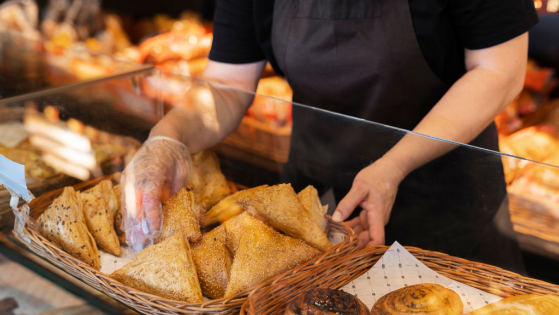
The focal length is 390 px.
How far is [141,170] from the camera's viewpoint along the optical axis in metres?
0.94

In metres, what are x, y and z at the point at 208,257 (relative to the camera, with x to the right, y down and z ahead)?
(-0.14, 0.20, 0.78)

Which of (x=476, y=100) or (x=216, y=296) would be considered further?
(x=476, y=100)

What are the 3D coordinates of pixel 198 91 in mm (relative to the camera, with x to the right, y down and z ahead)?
(-249, -204, 1194)

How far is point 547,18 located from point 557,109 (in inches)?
18.4

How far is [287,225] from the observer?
0.82 metres

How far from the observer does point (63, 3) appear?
10.3 feet

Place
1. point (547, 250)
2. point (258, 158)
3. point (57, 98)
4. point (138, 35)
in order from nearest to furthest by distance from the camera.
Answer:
point (547, 250), point (258, 158), point (57, 98), point (138, 35)

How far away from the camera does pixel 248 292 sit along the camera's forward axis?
2.19ft

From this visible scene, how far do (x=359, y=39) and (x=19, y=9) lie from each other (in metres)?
2.86

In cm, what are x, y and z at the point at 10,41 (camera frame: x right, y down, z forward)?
(-135, -58, 195)

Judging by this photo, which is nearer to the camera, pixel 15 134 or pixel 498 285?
pixel 498 285

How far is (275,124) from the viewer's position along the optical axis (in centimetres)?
95

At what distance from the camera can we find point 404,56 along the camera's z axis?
1.16 meters

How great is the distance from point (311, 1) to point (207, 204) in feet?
2.27

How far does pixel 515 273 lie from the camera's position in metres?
0.72

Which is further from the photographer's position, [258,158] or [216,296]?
[258,158]

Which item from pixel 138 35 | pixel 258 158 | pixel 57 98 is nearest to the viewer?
pixel 258 158

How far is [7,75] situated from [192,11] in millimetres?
1975

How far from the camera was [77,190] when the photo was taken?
0.97 m

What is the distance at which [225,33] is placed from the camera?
1.41 m

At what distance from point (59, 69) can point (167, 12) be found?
1.99 meters

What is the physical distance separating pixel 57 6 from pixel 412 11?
3077 mm
